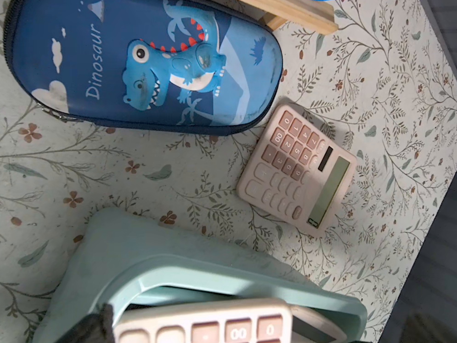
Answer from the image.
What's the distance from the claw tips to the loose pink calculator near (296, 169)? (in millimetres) Around 303mm to the loose pink calculator near (296, 169).
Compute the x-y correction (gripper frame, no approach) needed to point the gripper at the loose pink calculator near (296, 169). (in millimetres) Move the gripper 56mm to the right and 107mm down.
